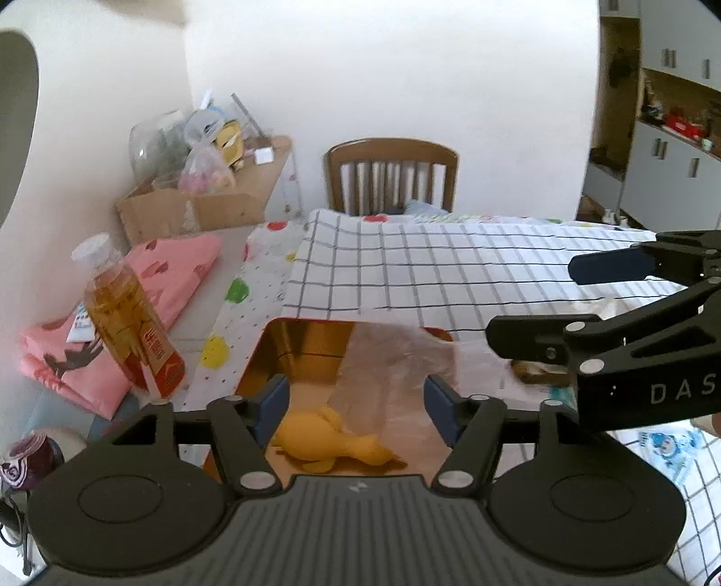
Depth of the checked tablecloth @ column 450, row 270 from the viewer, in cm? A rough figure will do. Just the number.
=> 50
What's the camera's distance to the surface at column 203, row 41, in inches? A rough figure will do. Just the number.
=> 33
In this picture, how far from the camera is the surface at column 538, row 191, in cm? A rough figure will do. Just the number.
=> 131
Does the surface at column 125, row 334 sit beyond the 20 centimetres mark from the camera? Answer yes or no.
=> yes
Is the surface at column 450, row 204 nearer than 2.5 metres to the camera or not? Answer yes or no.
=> yes
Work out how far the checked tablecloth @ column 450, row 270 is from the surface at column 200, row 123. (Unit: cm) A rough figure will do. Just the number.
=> 54
